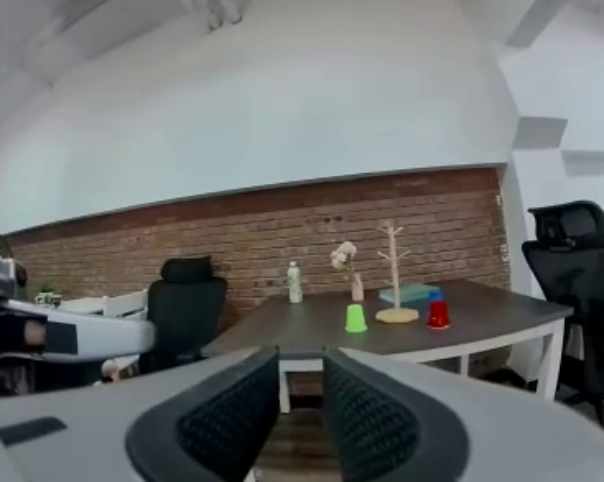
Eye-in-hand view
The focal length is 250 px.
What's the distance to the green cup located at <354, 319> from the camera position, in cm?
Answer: The green cup located at <354, 319> sits about 80.9 cm away.
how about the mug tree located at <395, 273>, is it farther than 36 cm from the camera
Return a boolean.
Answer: true
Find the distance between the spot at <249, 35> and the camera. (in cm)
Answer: Roughly 144.7 cm from the viewpoint.
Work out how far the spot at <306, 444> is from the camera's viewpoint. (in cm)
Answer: Its depth is about 112.4 cm.
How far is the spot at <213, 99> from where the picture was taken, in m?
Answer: Looks like 1.469 m.
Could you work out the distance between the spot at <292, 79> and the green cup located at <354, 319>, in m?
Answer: Approximately 1.435 m.
